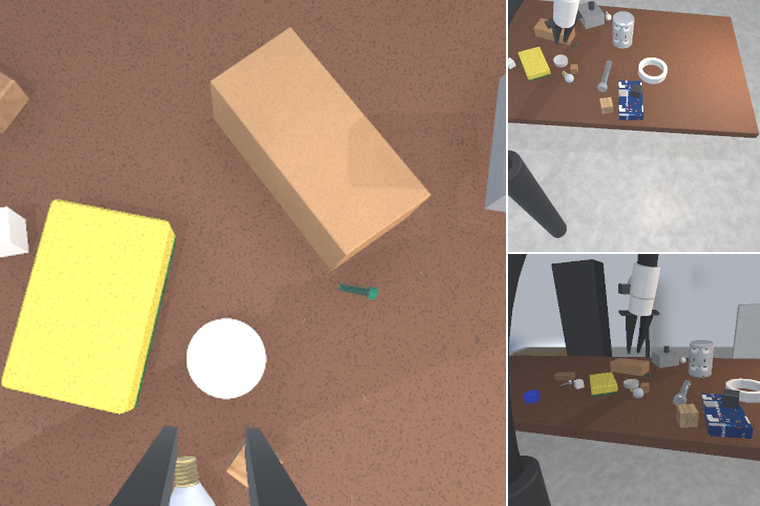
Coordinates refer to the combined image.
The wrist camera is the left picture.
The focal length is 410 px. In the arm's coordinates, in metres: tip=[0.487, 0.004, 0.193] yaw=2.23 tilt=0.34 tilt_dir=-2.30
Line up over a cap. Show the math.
Cap: pixel (226, 358)
Going straight down, the gripper lands at: (224, 409)
Gap right in the picture ≈ 0.001 m
Gap up in the picture ≈ 0.031 m
Picture right, in the arm's axes = (cos(yaw), sin(yaw)) = (cos(2.23), sin(2.23)) = (-0.612, 0.790)
Picture up, in the arm's axes = (-sin(yaw), cos(yaw)) = (-0.790, -0.612)
Move = gap right * picture right + gap up * picture up = 0.001 * (-0.612, 0.790) + 0.031 * (-0.790, -0.612) = (-0.025, -0.018) m
Target = tip + move = (0.487, 0.004) + (-0.025, -0.018) = (0.462, -0.014) m
Length of the move = sqrt((-0.025)^2 + (-0.018)^2) = 0.031 m
Already lined up (within 0.02 m)? 0.031 >= 0.02, so no
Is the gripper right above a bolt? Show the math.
Bolt: pixel (360, 291)
Going straight down, the gripper lands at: (224, 409)
Gap right in the picture ≈ 0.083 m
Gap up in the picture ≈ 0.074 m
Picture right, in the arm's axes = (cos(yaw), sin(yaw)) = (cos(2.23), sin(2.23)) = (-0.612, 0.790)
Picture up, in the arm's axes = (-sin(yaw), cos(yaw)) = (-0.790, -0.612)
Move = gap right * picture right + gap up * picture up = 0.083 * (-0.612, 0.790) + 0.074 * (-0.790, -0.612) = (-0.109, 0.020) m
Target = tip + move = (0.487, 0.004) + (-0.109, 0.020) = (0.378, 0.024) m
Length of the move = sqrt((-0.109)^2 + 0.020^2) = 0.111 m
Lined up (within 0.02 m)? 0.111 >= 0.02, so no
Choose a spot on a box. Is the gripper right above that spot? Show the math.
Box: pixel (314, 148)
Going straight down, the gripper lands at: (224, 409)
Gap right in the picture ≈ 0.050 m
Gap up in the picture ≈ 0.149 m
Picture right, in the arm's axes = (cos(yaw), sin(yaw)) = (cos(2.23), sin(2.23)) = (-0.612, 0.790)
Picture up, in the arm's axes = (-sin(yaw), cos(yaw)) = (-0.790, -0.612)
Move = gap right * picture right + gap up * picture up = 0.050 * (-0.612, 0.790) + 0.149 * (-0.790, -0.612) = (-0.148, -0.052) m
Target = tip + move = (0.487, 0.004) + (-0.148, -0.052) = (0.339, -0.048) m
Length of the move = sqrt((-0.148)^2 + (-0.052)^2) = 0.157 m
Lined up (within 0.02 m)? 0.157 >= 0.02, so no
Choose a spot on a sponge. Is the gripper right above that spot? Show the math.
Sponge: pixel (91, 307)
Going straight down, the gripper lands at: (224, 409)
Gap right in the picture ≈ -0.076 m
Gap up in the picture ≈ 0.058 m
Picture right, in the arm's axes = (cos(yaw), sin(yaw)) = (cos(2.23), sin(2.23)) = (-0.612, 0.790)
Picture up, in the arm's axes = (-sin(yaw), cos(yaw)) = (-0.790, -0.612)
Move = gap right * picture right + gap up * picture up = -0.076 * (-0.612, 0.790) + 0.058 * (-0.790, -0.612) = (0.001, -0.096) m
Target = tip + move = (0.487, 0.004) + (0.001, -0.096) = (0.488, -0.092) m
Length of the move = sqrt(0.001^2 + (-0.096)^2) = 0.096 m
Lined up (within 0.02 m)? 0.096 >= 0.02, so no
